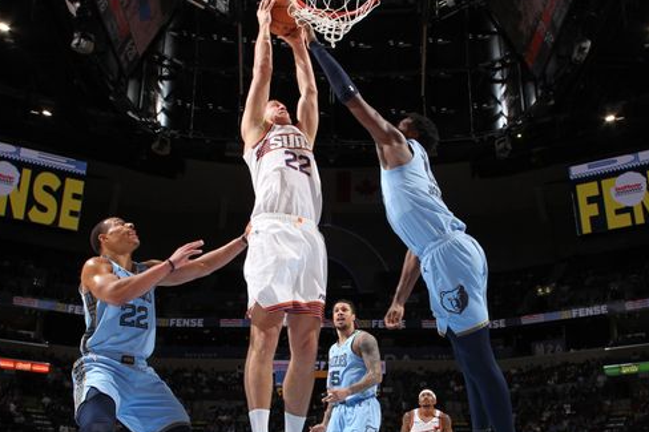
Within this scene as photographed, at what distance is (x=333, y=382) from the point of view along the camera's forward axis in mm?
8585

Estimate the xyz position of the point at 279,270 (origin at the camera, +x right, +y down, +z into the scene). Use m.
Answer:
(-0.27, 0.34, 4.98)

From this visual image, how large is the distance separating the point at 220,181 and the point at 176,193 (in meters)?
2.25

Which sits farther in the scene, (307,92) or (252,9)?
(252,9)

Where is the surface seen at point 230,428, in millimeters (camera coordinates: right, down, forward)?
(-3483, 7911, 29995)

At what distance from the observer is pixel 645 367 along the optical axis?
1278 inches

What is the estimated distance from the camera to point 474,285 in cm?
522

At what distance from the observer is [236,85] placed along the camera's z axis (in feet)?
90.3

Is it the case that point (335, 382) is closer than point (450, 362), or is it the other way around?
point (335, 382)

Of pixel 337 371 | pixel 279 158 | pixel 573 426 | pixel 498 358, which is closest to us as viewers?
pixel 279 158

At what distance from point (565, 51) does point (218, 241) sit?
20.5m

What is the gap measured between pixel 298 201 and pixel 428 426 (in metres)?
5.48

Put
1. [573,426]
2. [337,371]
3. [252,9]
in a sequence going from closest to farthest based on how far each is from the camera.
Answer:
[337,371] → [252,9] → [573,426]

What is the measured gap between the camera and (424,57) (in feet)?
79.7

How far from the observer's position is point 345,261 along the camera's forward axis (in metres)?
35.9

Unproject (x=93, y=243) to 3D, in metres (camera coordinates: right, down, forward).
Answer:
(-1.69, 0.21, 5.99)

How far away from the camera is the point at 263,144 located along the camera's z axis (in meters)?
5.57

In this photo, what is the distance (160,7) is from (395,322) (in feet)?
48.7

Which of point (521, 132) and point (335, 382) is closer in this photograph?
point (335, 382)

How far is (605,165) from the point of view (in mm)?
29353

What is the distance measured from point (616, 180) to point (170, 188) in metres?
18.2

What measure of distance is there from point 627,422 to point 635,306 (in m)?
4.62

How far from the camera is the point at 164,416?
5393 mm
